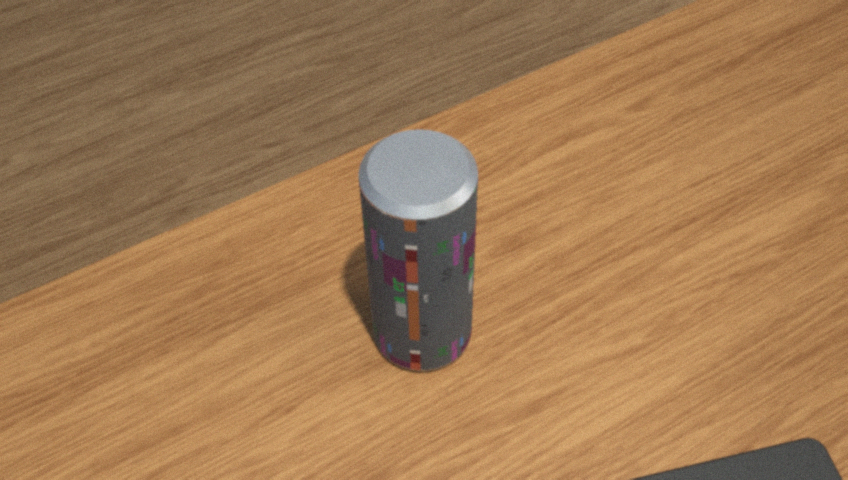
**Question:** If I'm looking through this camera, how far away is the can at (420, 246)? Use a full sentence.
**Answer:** The range from the camera to the can at (420, 246) is 461 mm.

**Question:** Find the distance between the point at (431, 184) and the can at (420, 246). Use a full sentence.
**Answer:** Taking depth into account, the point at (431, 184) and the can at (420, 246) are 29 mm apart.

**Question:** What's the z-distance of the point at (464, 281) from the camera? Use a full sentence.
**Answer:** In this image, the depth of the point at (464, 281) is roughly 500 mm.

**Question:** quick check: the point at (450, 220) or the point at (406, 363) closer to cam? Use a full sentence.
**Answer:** The point at (450, 220) and the point at (406, 363) differ in depth, and the closer of them is the point at (450, 220).

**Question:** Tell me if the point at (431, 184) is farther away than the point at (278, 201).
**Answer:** no

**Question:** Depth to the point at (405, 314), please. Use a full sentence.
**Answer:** From the viewpoint of this photo, the point at (405, 314) is 505 mm away.

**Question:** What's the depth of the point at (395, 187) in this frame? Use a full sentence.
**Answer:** The point at (395, 187) sits 452 mm from the camera.

